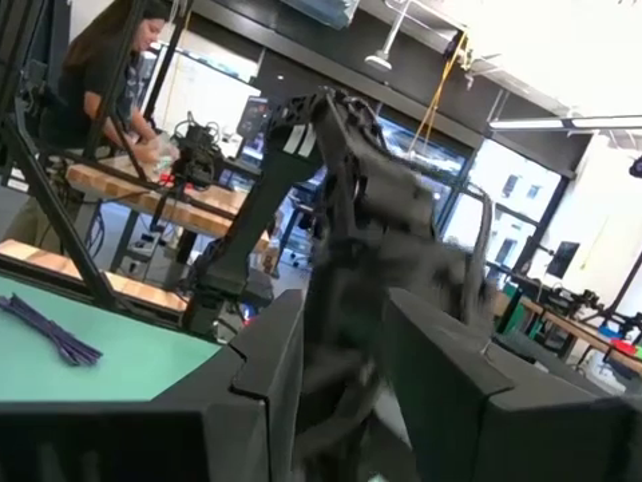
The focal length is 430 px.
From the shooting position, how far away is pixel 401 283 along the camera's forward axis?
0.679ft

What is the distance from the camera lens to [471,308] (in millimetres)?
209

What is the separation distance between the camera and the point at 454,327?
8.0 centimetres

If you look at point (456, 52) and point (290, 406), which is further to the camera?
point (456, 52)

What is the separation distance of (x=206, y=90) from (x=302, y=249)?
5.419 feet

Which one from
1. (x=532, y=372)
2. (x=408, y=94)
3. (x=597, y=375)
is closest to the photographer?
(x=532, y=372)

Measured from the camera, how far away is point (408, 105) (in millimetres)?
4144

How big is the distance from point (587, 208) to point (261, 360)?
16.374 ft

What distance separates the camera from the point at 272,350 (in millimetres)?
71

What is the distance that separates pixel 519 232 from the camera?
462.6cm

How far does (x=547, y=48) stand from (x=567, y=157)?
4.756 feet

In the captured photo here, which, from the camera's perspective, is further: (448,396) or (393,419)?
(393,419)

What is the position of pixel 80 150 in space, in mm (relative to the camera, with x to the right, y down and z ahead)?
(-939, -353, 1635)

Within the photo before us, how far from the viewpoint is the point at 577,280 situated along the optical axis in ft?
12.339

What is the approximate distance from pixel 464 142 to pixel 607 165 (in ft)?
4.813

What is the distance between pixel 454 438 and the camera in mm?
67

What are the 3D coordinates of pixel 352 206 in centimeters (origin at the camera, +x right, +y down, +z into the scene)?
(1.8, -2.0, 24.8)
